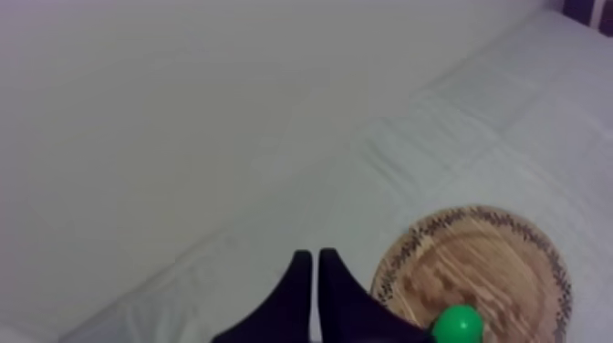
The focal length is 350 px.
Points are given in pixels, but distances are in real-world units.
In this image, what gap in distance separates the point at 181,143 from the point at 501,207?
1.863 ft

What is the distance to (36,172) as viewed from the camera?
1.350 ft

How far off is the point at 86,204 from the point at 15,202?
12.4 cm

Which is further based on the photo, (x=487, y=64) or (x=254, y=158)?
(x=487, y=64)

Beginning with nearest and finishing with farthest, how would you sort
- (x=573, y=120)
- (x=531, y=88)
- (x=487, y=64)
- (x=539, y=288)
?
1. (x=539, y=288)
2. (x=573, y=120)
3. (x=531, y=88)
4. (x=487, y=64)

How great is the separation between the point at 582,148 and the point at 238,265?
75.5 cm

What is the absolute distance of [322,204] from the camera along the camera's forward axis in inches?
26.56

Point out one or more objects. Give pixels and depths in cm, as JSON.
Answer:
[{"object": "pear", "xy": [456, 324], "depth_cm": 42.3}]

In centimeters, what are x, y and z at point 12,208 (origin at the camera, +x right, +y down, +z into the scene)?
(-45.2, 5.2, 40.1)

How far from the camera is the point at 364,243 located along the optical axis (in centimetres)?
60.0

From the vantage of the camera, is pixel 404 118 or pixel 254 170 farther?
pixel 404 118

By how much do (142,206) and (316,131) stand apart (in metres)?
0.360

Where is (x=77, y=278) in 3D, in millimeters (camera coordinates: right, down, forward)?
(-404, 184, 510)

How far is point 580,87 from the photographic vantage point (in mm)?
686

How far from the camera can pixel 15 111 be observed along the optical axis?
1.169 feet

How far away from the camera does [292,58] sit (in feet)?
1.923

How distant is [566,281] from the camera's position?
1.422 ft

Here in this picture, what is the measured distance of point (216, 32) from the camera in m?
0.491
